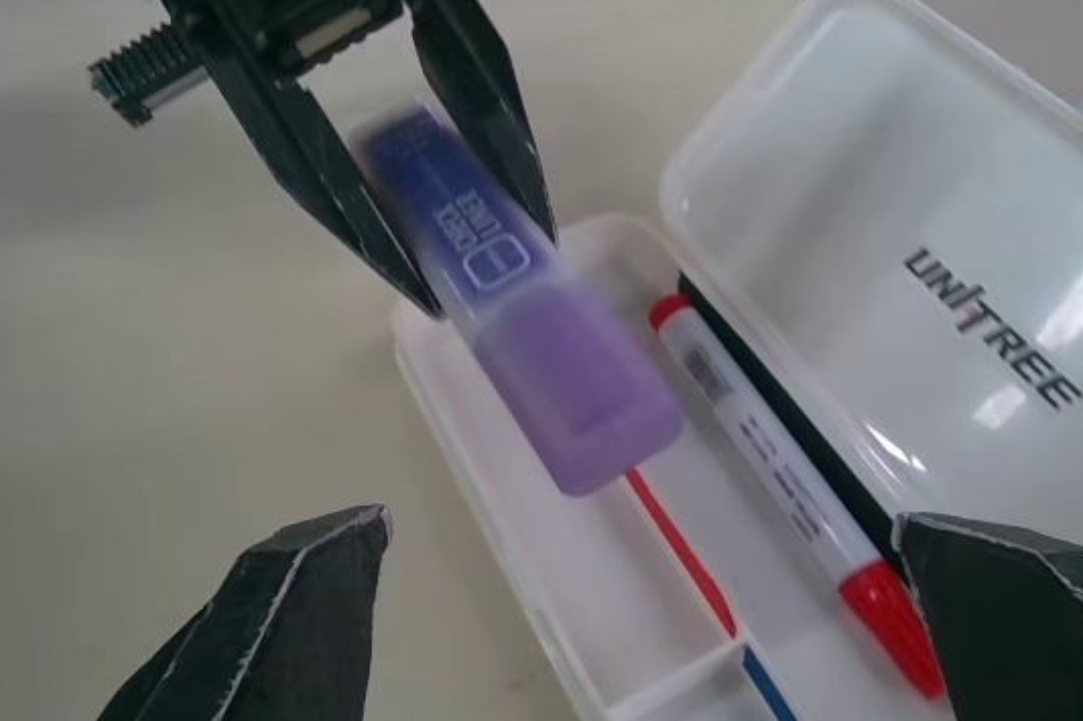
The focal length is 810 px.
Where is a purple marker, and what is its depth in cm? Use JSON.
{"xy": [586, 395], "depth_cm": 14.6}
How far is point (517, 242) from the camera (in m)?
0.161
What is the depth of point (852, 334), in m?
0.222
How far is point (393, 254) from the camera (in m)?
0.163
